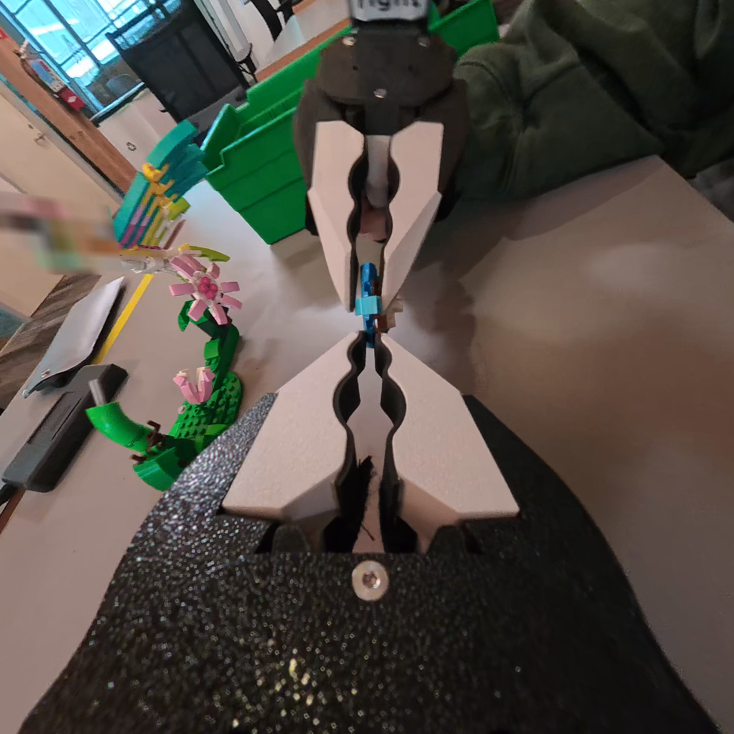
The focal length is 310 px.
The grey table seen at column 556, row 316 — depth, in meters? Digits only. 0.184
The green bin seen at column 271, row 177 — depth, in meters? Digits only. 0.311
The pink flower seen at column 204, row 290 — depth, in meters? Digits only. 0.251
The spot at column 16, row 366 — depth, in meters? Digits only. 2.498
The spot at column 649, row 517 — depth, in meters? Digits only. 0.123
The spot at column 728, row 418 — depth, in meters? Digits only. 0.130
